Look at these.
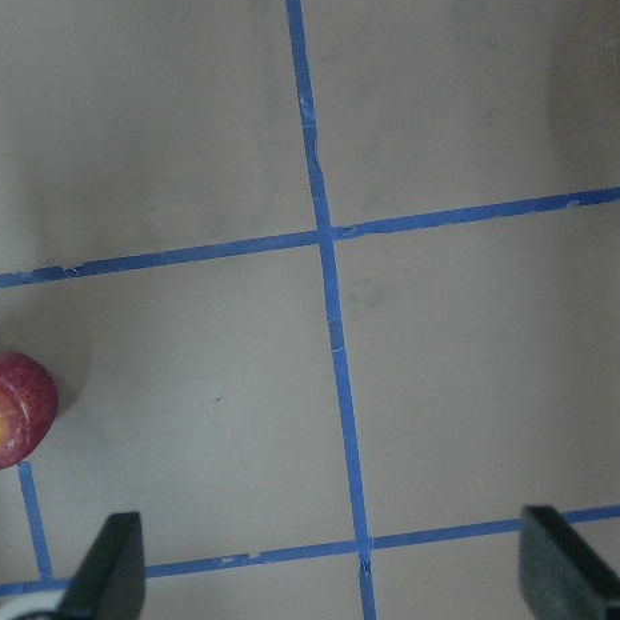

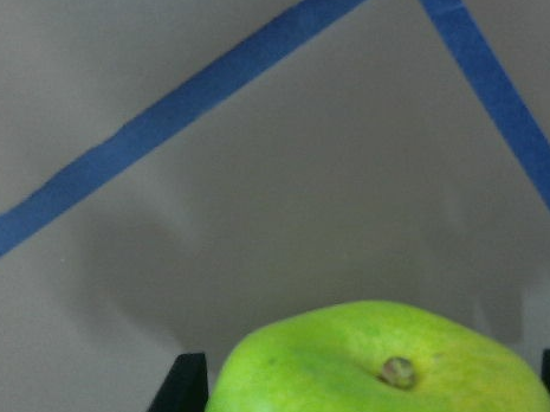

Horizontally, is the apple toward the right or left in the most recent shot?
right
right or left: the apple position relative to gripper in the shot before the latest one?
left
